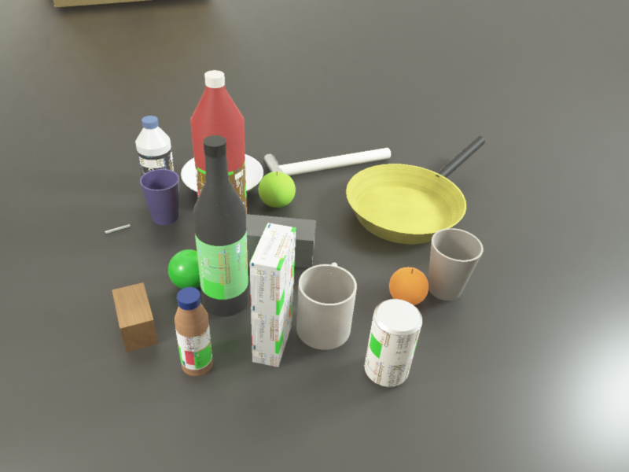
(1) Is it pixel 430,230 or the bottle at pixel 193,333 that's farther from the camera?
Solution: pixel 430,230
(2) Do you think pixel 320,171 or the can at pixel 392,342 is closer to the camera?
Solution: the can at pixel 392,342
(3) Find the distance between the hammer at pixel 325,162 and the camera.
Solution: 122.2 cm
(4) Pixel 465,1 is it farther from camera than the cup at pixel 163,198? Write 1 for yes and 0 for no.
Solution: 1
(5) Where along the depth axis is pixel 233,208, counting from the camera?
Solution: 77.1 cm
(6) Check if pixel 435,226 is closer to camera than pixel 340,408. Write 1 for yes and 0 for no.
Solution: 0
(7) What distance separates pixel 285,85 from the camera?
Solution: 157.3 cm
